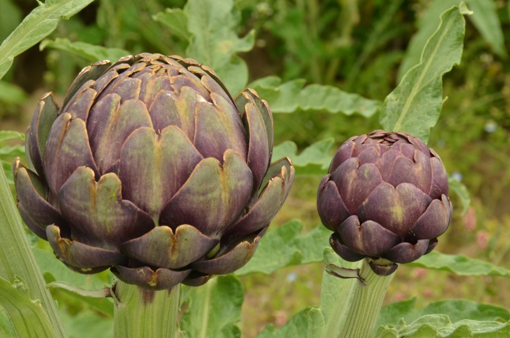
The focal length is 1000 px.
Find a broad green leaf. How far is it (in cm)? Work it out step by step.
Location: (426, 80)
Edges: (399, 130), (464, 5)
Span in the image = sqrt((464 - 399)**2 + (130 - 5)**2) = 141 px
Actual span ~ 6.5 cm
Depth = focal length * actual span / span in the image = 1000 * 6.5 / 141 = 46.1 cm
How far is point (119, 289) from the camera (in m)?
0.382
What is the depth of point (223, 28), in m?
0.540
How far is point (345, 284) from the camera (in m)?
0.442
